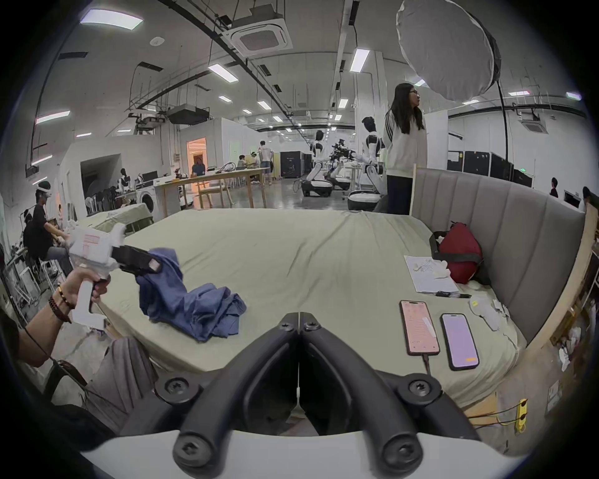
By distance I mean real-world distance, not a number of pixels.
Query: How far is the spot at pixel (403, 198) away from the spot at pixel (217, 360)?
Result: 1.64 metres
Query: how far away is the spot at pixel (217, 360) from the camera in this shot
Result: 0.26 metres
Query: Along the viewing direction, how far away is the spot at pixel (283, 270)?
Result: 0.55 metres
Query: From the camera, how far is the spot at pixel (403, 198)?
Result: 1.35 metres
